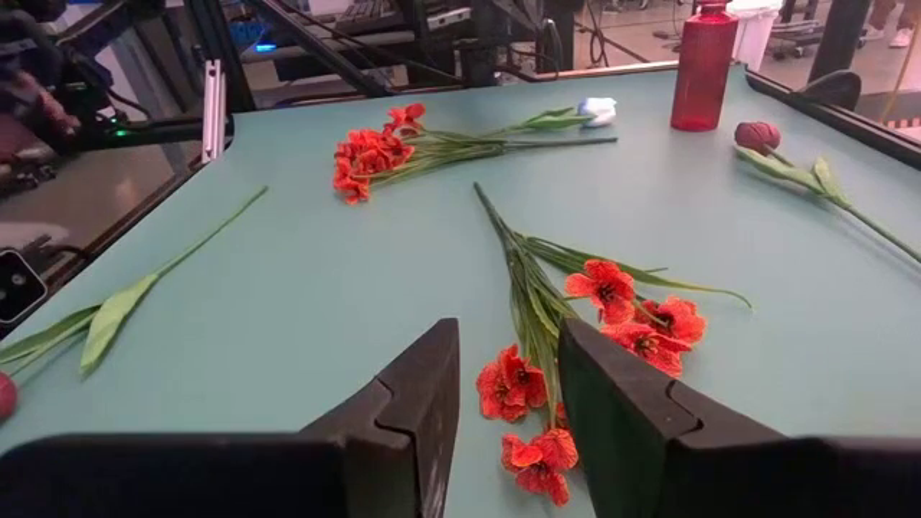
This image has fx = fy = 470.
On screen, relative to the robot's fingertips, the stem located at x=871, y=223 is higher.
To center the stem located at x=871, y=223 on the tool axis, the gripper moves 28 centimetres to the right and 4 centimetres down.
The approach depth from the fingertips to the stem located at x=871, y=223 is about 23 centimetres.
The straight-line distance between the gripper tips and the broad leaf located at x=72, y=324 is 38 centimetres.
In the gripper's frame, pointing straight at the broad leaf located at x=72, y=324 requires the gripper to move down.
